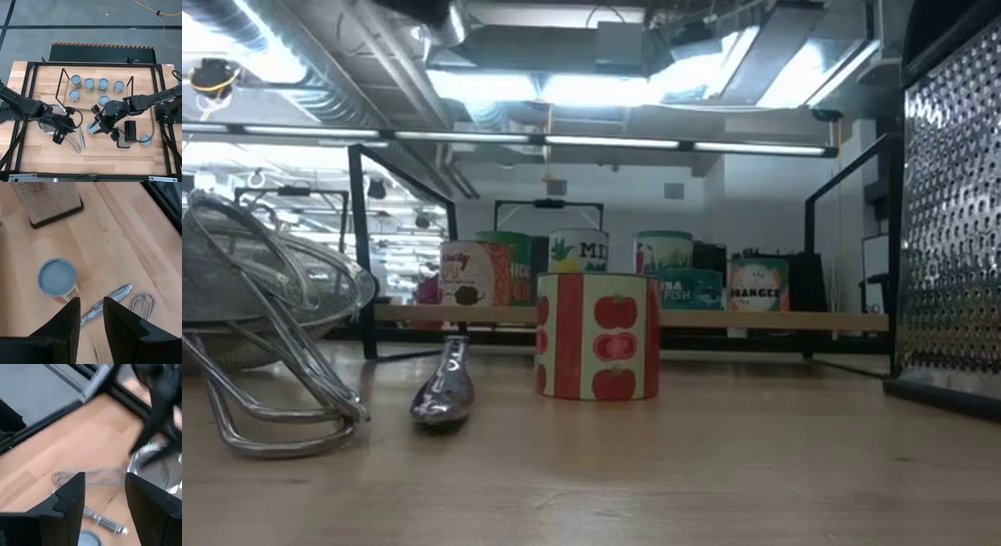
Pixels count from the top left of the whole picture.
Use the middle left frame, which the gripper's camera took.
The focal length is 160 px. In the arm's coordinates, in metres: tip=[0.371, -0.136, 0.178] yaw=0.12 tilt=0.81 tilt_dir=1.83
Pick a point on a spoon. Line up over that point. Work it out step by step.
Spoon: pixel (119, 293)
Where the gripper would land: (98, 334)
Gap right in the image ~ 0.038 m
Gap up in the image ~ 0.064 m
Image right, in the arm's axes = (cos(yaw), sin(yaw)) = (cos(0.12), sin(0.12)) = (0.993, 0.120)
Image up, in the arm's axes = (-sin(yaw), cos(yaw)) = (-0.120, 0.993)
Move = gap right * image right + gap up * image up = 0.038 * (0.993, 0.120) + 0.064 * (-0.120, 0.993) = (0.030, 0.068) m
New position = tip + move = (0.371, -0.136) + (0.030, 0.068) = (0.401, -0.068) m
Distance to move = sqrt(0.030**2 + 0.068**2) = 0.074 m
Lined up to begin with (within 0.02 m)? 0.074 >= 0.02, so no
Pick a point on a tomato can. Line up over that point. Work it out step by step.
Tomato can: pixel (57, 278)
Where the gripper would land: (98, 334)
Gap right in the image ~ -0.057 m
Gap up in the image ~ 0.074 m
Image right, in the arm's axes = (cos(yaw), sin(yaw)) = (cos(0.12), sin(0.12)) = (0.993, 0.120)
Image up, in the arm's axes = (-sin(yaw), cos(yaw)) = (-0.120, 0.993)
Move = gap right * image right + gap up * image up = -0.057 * (0.993, 0.120) + 0.074 * (-0.120, 0.993) = (-0.065, 0.067) m
New position = tip + move = (0.371, -0.136) + (-0.065, 0.067) = (0.306, -0.069) m
Distance to move = sqrt((-0.065)**2 + 0.067**2) = 0.093 m
Lined up to begin with (within 0.02 m)? 0.093 >= 0.02, so no
